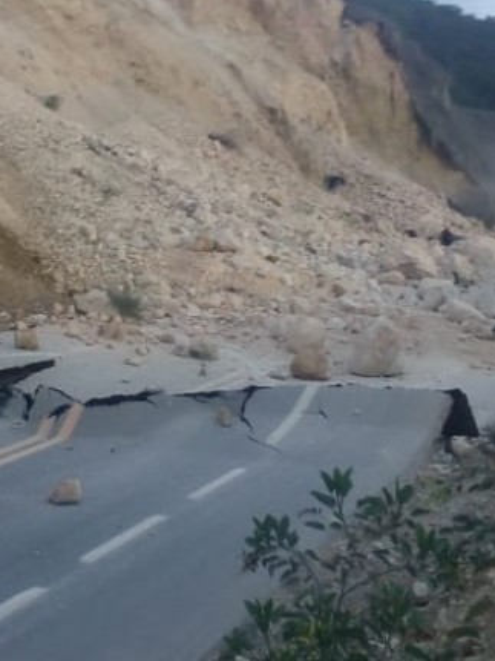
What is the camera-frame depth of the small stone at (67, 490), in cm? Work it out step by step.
Edges: (47, 497), (82, 497)
True span parallel to the image plane ≈ 21.9 cm
Span in the image = 82 - 47 = 35 px
Focal length ≈ 1330 px
Distance from the camera = focal length * true span / span in the image = 1330 * 21.9 / 35 = 832.2 cm
